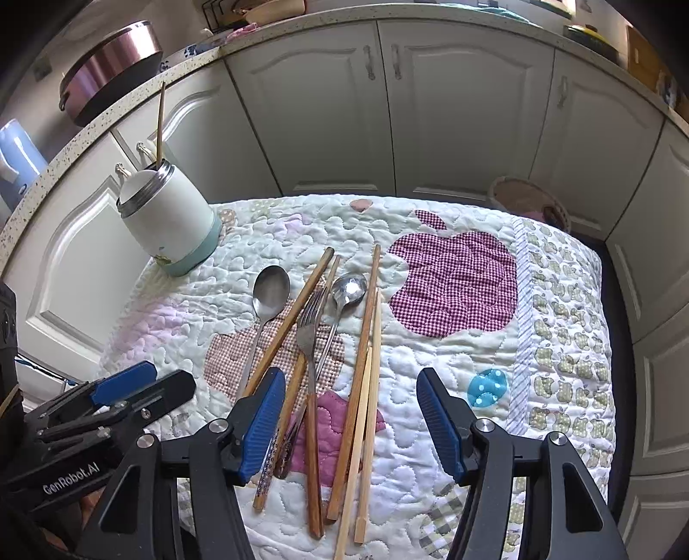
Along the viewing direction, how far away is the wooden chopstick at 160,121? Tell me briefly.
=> It's 7.7 inches away.
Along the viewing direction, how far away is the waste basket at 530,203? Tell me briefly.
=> It's 25.5 inches away.
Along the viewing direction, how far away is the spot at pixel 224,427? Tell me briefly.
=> It's 2.8 inches away.
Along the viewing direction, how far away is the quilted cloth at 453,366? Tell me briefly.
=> It's 7.5 inches away.
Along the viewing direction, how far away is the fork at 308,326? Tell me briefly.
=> It's 9.0 inches away.
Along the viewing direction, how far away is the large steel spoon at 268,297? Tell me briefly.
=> It's 9.7 inches away.
